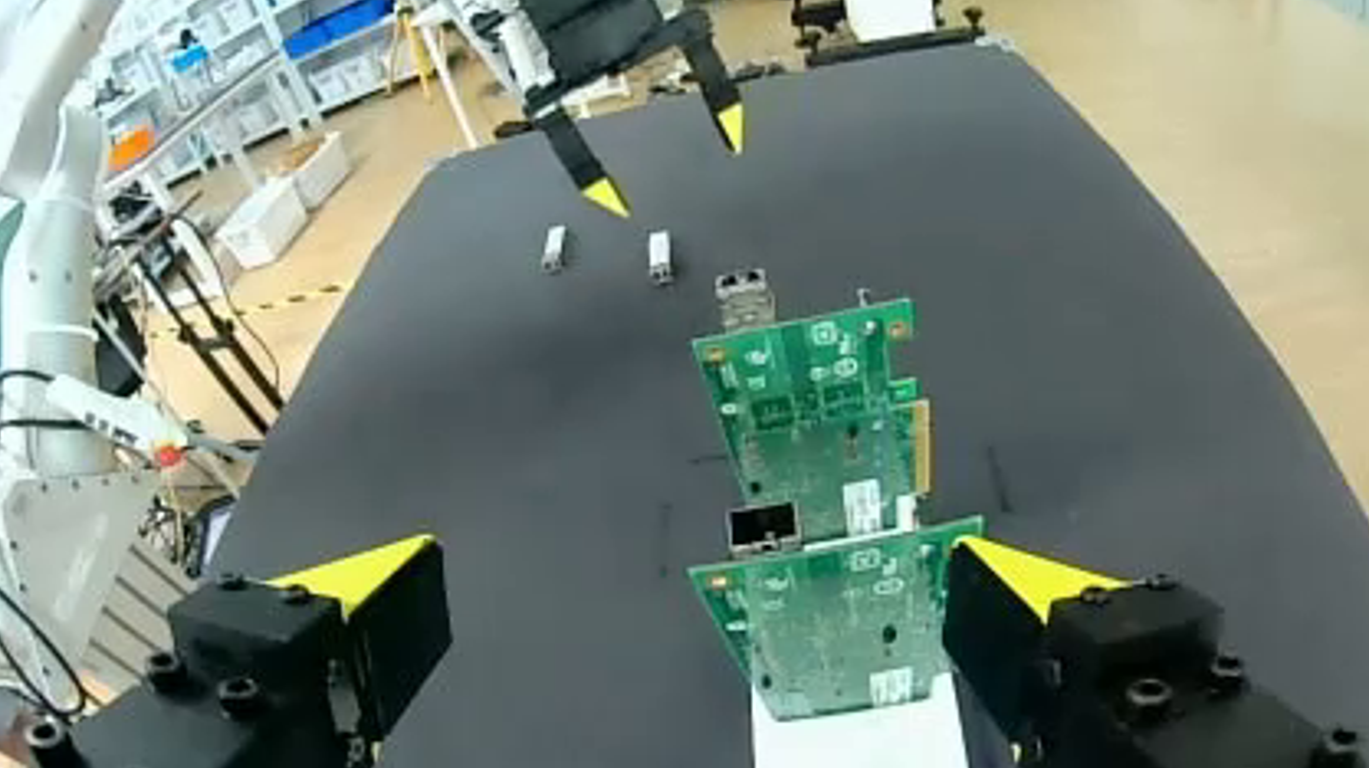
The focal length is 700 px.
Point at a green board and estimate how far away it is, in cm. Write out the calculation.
Pixel: (825, 434)
Opposite edges: (728, 446), (928, 408)
Apparent size = √((928 - 728)² + (446 - 408)²) = 204 px
True size ≈ 6.8 cm
Depth = focal length · true size / apparent size = 700 · 6.8 / 204 = 23.3 cm
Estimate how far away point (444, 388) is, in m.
0.448
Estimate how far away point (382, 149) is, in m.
3.266
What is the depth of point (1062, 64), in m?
2.198
